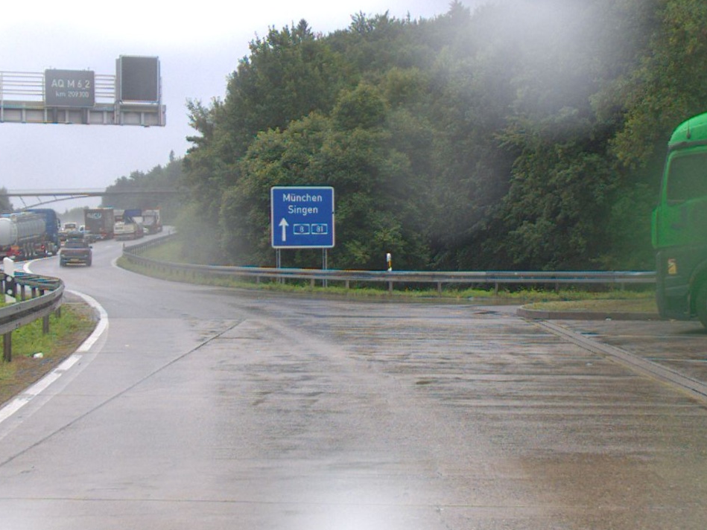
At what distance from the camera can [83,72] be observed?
140 ft

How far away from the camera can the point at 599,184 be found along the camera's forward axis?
158 ft

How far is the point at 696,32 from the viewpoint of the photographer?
890 inches

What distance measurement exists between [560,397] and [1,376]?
239 inches

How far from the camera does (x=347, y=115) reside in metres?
52.8

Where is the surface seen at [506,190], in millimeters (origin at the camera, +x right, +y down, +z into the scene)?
(7629, -3541, 60339)

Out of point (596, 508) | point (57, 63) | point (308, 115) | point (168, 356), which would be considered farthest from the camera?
point (308, 115)

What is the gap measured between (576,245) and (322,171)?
36.1ft

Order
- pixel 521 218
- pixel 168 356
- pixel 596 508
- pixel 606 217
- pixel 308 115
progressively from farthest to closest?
pixel 521 218
pixel 308 115
pixel 606 217
pixel 168 356
pixel 596 508

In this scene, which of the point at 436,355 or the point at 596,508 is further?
the point at 436,355

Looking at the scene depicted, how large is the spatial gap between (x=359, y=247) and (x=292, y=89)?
37.7 feet

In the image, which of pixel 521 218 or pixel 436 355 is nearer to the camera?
pixel 436 355

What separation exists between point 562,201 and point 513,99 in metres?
10.3

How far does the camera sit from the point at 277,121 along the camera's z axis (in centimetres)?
6110

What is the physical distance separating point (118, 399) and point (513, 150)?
4929cm

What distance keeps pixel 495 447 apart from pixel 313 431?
5.16 ft

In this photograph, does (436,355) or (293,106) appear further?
(293,106)

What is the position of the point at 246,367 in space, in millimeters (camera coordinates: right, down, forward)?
(-1296, 1184, 14580)

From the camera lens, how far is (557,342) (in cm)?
1921

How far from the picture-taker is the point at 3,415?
10.5 m

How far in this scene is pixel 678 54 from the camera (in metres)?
23.3

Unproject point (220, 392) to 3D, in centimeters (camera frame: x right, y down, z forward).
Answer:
(-133, 122, 1206)

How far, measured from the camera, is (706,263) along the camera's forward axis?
2057 centimetres
